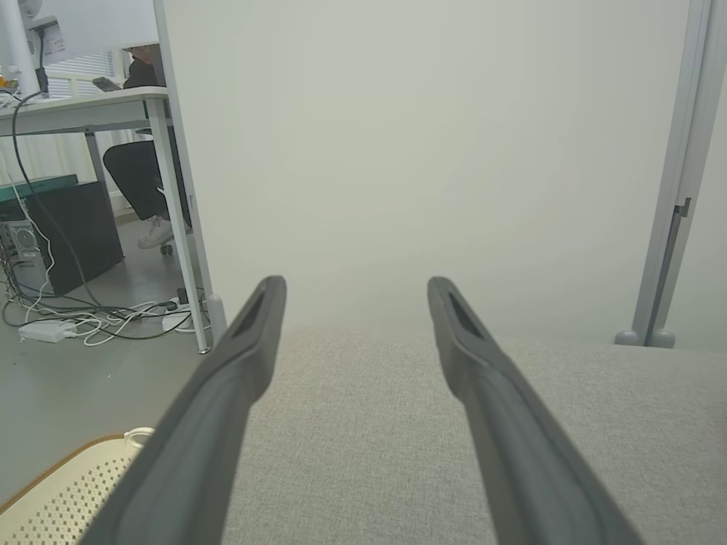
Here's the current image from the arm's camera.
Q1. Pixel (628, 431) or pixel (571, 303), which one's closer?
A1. pixel (628, 431)

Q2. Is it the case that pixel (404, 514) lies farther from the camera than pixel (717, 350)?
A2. nope

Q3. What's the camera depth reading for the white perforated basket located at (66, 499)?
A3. 59.7 cm

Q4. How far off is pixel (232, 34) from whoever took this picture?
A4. 72.5 cm

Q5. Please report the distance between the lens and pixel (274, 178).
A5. 80.9 cm

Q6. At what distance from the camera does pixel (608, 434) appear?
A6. 31.6 cm

